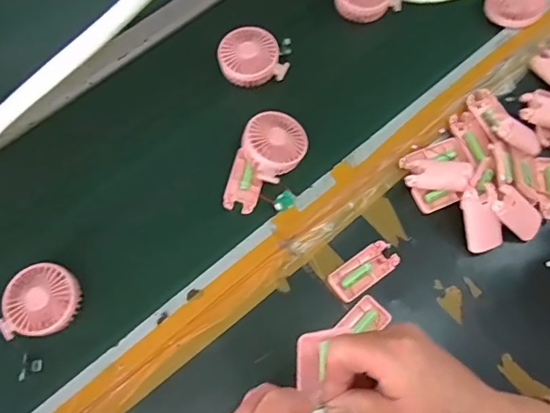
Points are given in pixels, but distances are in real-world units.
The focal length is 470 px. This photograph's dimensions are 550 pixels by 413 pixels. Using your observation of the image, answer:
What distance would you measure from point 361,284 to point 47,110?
56.2 cm

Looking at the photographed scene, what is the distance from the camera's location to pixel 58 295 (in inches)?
23.95

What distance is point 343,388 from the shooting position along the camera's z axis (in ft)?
0.92

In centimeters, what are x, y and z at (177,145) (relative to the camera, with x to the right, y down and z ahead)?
(-17.4, -10.9, 83.8)

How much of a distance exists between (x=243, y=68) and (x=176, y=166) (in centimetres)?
22.6

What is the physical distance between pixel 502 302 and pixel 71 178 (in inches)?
27.62

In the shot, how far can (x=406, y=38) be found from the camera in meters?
0.76

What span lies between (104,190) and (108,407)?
0.37 m

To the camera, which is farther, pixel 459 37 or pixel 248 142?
pixel 459 37

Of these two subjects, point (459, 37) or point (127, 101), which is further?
point (127, 101)

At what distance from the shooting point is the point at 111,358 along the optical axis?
1.986 feet

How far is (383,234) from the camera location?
2.221 feet

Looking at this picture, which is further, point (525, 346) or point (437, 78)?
point (437, 78)

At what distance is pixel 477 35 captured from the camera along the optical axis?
2.471 feet

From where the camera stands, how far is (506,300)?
2.103ft

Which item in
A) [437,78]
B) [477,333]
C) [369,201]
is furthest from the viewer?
[437,78]

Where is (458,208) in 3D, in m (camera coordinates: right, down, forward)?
(0.257, 0.003, 0.657)

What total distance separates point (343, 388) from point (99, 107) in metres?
0.69

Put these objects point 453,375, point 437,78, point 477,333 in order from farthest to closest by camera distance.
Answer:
point 437,78 > point 477,333 > point 453,375

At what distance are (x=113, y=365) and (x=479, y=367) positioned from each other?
473 millimetres

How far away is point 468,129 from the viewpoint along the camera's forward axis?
0.72 metres

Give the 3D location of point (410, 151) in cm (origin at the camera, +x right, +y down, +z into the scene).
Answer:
(20.0, -8.2, 69.1)

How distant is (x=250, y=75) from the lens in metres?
0.72
